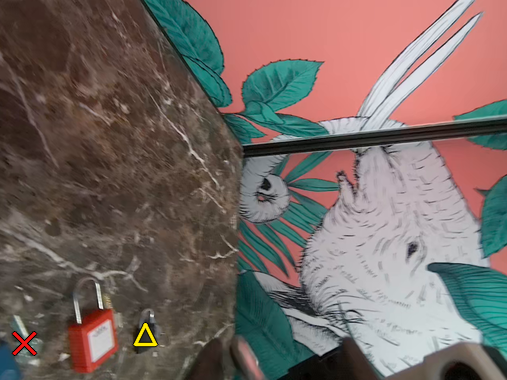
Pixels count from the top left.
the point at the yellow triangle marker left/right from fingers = Left by 0.177 meters.
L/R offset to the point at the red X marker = Left by 0.220 meters.
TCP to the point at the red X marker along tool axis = 0.097 meters.
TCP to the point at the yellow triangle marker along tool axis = 0.188 meters.
